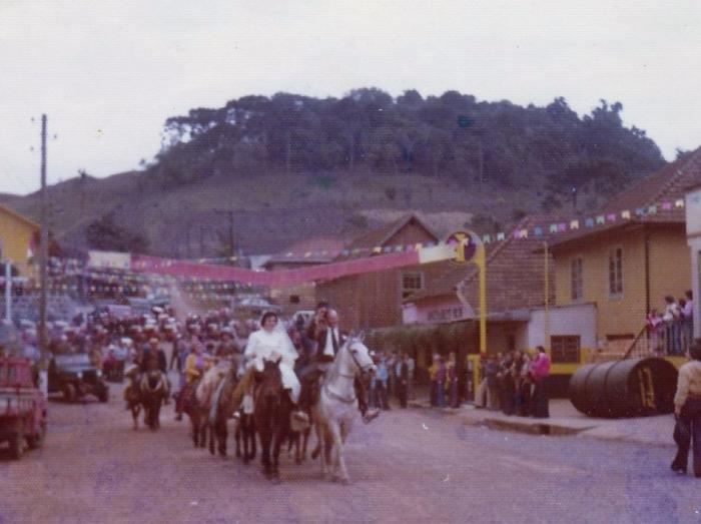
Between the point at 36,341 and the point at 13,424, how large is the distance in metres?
4.51

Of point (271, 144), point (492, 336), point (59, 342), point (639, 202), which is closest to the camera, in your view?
point (271, 144)

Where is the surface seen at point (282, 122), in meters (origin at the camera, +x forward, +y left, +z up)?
(19.34, 1.15, 2.36)

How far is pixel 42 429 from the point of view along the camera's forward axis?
21.5 metres

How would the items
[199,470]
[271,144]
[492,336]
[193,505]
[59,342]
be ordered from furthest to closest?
[492,336]
[59,342]
[271,144]
[199,470]
[193,505]

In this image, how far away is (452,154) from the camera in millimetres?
24469

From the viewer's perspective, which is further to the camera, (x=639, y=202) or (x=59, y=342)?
(x=639, y=202)

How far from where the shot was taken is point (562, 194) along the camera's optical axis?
32.1 m

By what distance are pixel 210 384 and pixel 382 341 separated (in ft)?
75.6

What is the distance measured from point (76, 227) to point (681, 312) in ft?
49.0

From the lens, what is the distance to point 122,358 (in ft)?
83.4

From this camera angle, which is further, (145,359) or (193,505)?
(145,359)

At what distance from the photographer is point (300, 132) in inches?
761

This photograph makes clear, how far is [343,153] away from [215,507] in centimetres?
1109

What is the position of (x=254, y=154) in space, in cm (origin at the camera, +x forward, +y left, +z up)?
(1866, 157, 176)

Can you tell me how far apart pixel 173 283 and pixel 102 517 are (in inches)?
289

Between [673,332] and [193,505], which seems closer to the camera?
[193,505]

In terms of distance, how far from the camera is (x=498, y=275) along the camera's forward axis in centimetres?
4062

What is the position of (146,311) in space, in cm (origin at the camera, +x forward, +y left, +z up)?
(1908, 341, -82)

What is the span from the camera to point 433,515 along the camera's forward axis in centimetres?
1035

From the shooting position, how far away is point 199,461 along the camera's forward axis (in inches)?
687

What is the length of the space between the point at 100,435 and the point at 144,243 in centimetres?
808

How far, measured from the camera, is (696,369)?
14367mm
